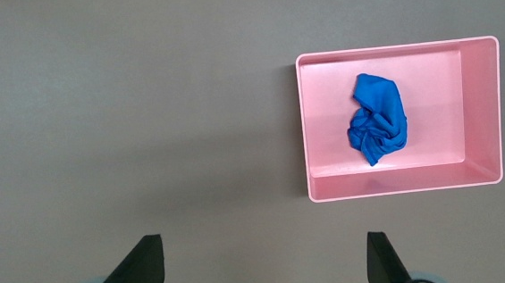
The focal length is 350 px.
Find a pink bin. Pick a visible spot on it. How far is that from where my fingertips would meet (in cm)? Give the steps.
Where the fingertips would meet: at (265, 239), depth ≈ 16.4 cm
Pink bin: at (402, 186), depth ≈ 58.9 cm
Ahead = object depth - fingertip depth = 58.9 - 16.4 = 42.5 cm
Right of the fingertips ≈ 20.6 cm
Down from the fingertips ≈ 6.4 cm
Total distance = √(ahead² + right² + down²) = √(42.5² + 20.6² + 6.4²) = 47.7 cm
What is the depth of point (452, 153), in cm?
65.3
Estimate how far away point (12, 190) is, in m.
0.657
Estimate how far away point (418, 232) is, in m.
0.671
